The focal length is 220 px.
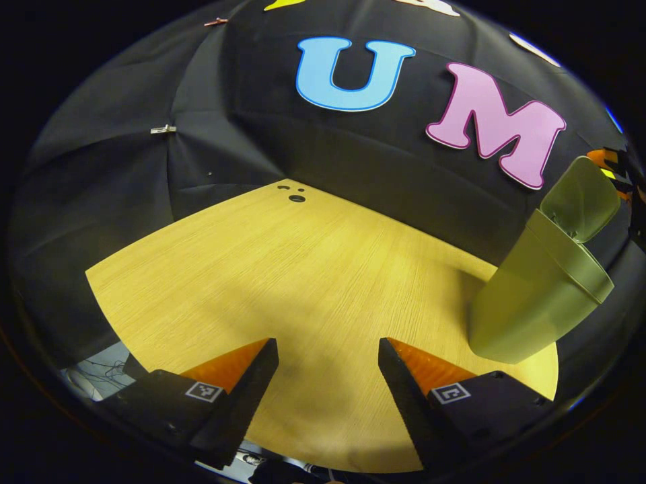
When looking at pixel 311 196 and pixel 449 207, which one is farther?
pixel 311 196

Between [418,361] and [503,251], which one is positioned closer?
[418,361]

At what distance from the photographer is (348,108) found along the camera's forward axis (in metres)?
0.476

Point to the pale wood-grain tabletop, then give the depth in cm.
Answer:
[299,269], 41.7 cm

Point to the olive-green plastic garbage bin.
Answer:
(535, 296)

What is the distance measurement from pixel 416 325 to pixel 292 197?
0.551 m

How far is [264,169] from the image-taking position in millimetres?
729

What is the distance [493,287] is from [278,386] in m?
0.431

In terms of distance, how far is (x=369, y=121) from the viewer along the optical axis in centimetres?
48.4

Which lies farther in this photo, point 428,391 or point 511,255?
point 511,255

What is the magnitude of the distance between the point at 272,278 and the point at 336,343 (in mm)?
175

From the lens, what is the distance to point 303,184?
0.778m

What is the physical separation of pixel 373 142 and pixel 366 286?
0.429m

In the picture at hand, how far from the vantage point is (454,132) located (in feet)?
1.309

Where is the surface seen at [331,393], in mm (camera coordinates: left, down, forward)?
(-10, 226, 217)

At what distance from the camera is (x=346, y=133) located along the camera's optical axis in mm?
537

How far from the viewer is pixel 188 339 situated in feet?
0.770

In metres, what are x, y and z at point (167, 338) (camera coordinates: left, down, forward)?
(0.229, 0.157, 0.222)

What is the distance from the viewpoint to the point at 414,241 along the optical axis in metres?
0.611
